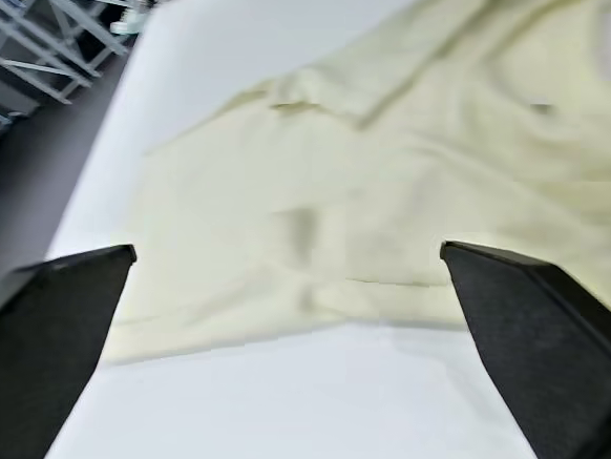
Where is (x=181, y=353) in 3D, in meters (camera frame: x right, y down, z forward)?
(-0.108, 0.108, 0.273)

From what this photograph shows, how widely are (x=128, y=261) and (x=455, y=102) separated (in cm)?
22.0

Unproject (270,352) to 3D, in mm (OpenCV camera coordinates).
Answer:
(-25, 86, 218)

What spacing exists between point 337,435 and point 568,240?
6.00 inches

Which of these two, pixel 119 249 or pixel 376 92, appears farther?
pixel 376 92

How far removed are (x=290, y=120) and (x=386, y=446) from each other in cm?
28.4

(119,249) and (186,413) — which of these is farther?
(186,413)

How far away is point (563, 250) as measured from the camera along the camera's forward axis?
0.485 ft

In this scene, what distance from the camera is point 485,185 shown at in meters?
0.184

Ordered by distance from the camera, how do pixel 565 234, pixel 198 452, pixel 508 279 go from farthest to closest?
1. pixel 198 452
2. pixel 565 234
3. pixel 508 279

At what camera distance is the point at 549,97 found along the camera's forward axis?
18.3cm

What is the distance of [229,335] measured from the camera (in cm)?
24.8

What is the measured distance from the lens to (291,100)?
335mm

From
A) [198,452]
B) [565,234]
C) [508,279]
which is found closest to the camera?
[508,279]

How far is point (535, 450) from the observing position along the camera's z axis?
0.059 m

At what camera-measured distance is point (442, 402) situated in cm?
14.8

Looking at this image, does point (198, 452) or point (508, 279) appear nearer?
point (508, 279)

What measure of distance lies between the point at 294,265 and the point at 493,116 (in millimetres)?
163

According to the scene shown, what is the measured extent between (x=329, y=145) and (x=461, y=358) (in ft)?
0.632

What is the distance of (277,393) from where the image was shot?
20.1 centimetres

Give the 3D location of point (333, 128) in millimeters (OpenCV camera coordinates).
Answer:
(24, -88, 283)

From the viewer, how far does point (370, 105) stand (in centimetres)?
26.7

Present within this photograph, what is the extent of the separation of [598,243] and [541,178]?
43mm
